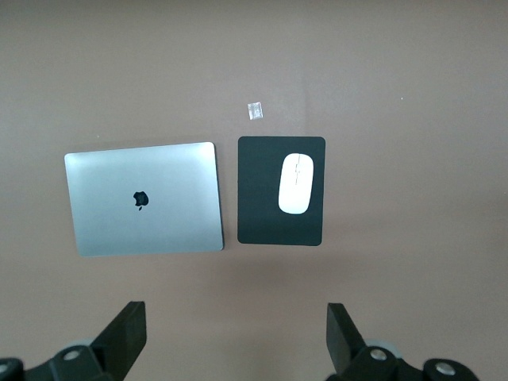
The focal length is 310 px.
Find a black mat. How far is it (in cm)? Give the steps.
Location: (258, 214)
Opposite edges: (281, 136), (281, 244)
Size in the image = 244 − 136 = 108 px
Physical size ≈ 20.8 cm
Distance = focal length × physical size ÷ size in the image = 310 × 20.8 ÷ 108 = 59.7 cm
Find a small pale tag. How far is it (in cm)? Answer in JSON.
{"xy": [255, 110], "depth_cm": 57.7}
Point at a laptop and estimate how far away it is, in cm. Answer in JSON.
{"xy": [143, 198], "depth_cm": 60.5}
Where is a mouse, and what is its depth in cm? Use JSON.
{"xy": [296, 182], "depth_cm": 58.6}
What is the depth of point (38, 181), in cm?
63.1
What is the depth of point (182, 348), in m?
0.65
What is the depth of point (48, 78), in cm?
60.2
